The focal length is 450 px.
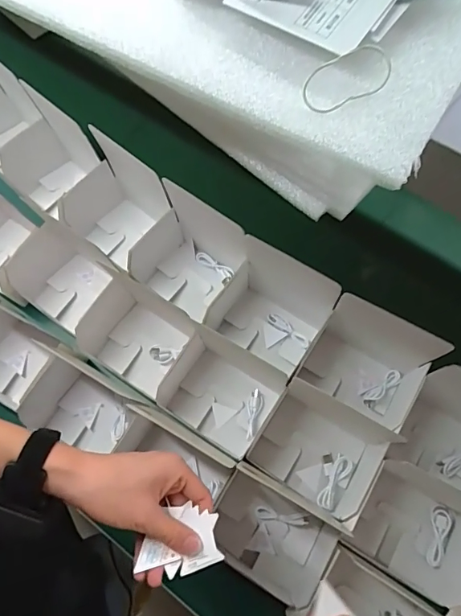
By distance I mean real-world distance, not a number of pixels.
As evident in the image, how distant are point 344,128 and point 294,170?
42mm

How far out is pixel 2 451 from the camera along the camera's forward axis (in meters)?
0.382

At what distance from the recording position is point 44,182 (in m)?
0.841

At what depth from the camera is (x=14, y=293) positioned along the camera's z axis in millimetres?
727

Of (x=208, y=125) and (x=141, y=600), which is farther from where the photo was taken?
(x=141, y=600)

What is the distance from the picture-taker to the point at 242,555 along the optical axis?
62.5 centimetres

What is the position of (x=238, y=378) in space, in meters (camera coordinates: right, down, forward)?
(0.012, 0.109, 0.699)

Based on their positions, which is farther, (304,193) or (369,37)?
(304,193)

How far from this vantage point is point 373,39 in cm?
23.9

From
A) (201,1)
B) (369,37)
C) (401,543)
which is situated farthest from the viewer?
(401,543)

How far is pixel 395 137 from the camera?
230 mm

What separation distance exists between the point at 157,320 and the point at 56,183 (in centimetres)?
32.9

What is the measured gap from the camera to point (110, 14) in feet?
1.690

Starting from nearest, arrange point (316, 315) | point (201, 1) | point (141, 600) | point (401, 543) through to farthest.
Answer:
1. point (201, 1)
2. point (401, 543)
3. point (316, 315)
4. point (141, 600)

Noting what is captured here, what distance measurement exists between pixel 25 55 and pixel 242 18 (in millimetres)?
989

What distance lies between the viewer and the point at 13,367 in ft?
2.377

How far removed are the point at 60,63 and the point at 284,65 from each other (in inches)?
37.82

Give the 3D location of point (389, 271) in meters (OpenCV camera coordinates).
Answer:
(0.269, -0.062, 0.767)

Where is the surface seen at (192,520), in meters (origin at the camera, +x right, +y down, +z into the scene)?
(-0.036, 0.202, 0.429)

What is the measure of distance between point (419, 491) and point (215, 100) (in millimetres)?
599

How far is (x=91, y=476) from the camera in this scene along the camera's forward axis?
39.4 cm

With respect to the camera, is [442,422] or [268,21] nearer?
[268,21]

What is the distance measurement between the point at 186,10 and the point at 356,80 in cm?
11.2
